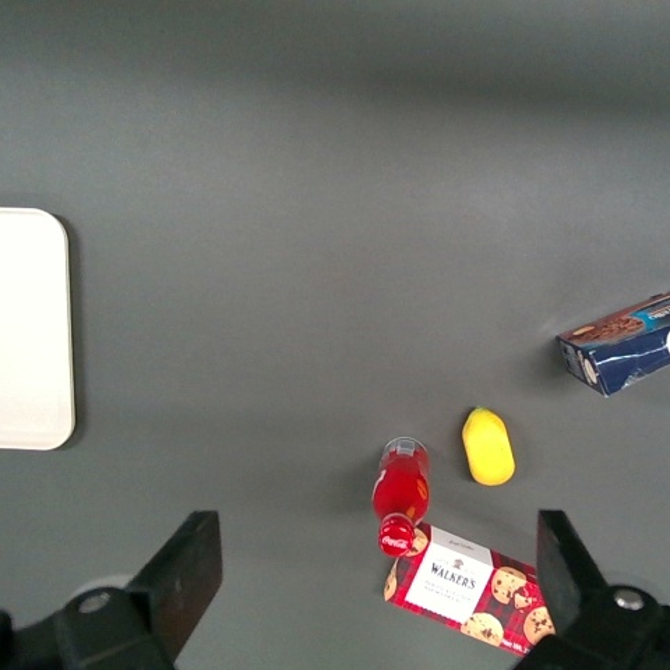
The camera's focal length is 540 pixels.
Operator: Width of the yellow lemon please. Use centimetres.
Robot: about 4.4 centimeters
Operator: How far is the yellow lemon from where the picture was taken? Use centimetres.
Robot: about 55.1 centimeters
Operator: Determine the length of the yellow lemon. Use centimetres.
Robot: about 8.2 centimeters
Operator: Can you measure the bottle at pixel x=402, y=485 to the yellow lemon at pixel x=486, y=438? Use centimetres.
Robot: about 11.4 centimeters
